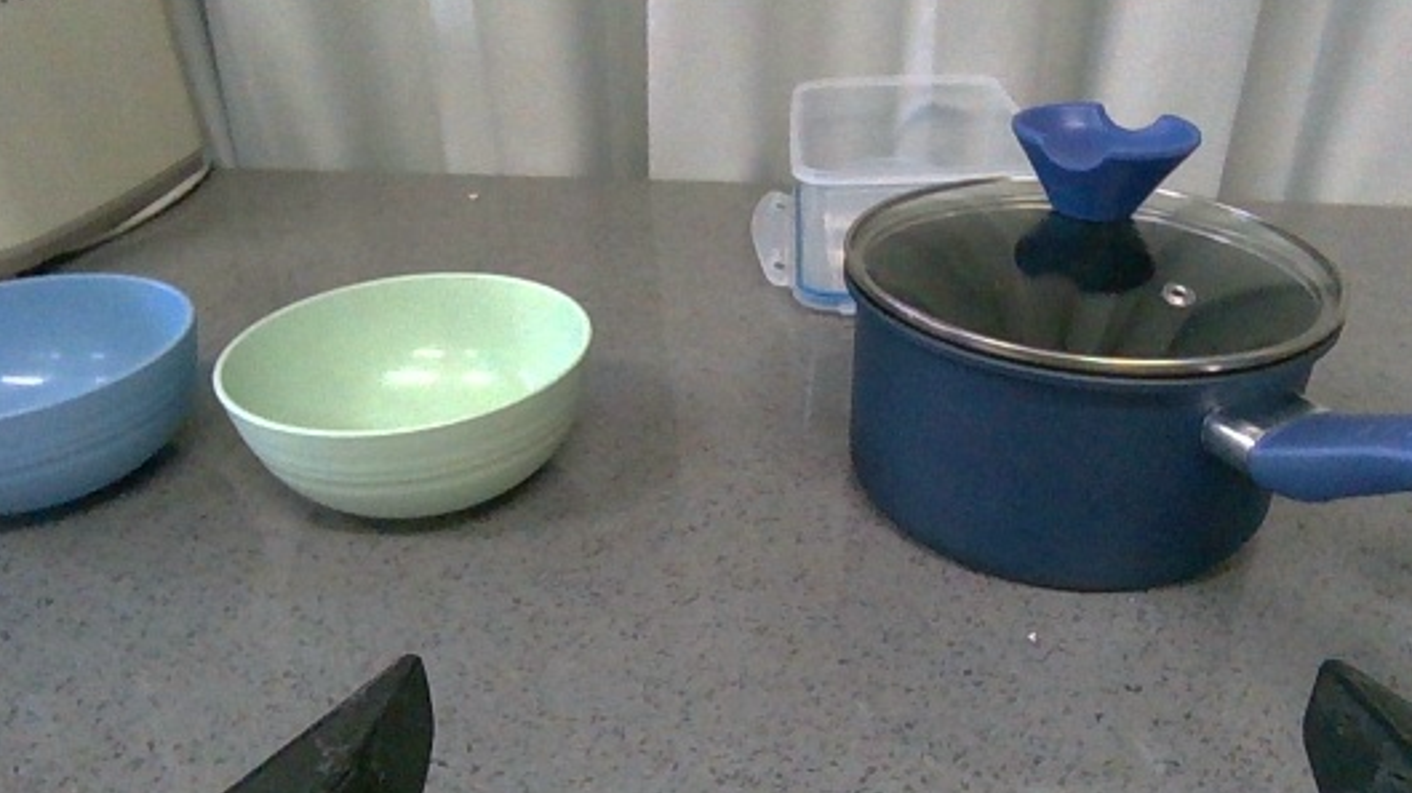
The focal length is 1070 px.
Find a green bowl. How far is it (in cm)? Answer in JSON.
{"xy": [401, 396], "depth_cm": 43.3}
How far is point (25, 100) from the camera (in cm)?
55.9
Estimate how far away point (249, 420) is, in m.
0.339
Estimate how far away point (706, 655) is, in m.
0.323
